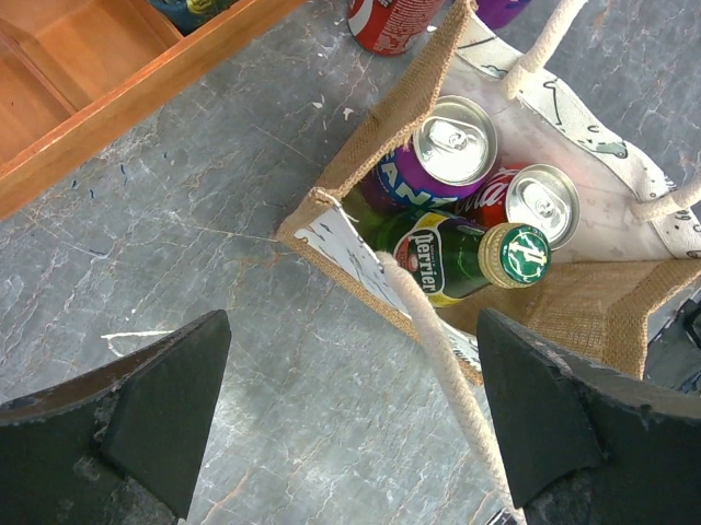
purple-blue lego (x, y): not in frame
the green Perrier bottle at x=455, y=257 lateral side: right
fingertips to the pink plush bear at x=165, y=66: not in this picture
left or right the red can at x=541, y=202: right
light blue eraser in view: no
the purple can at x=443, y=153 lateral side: right
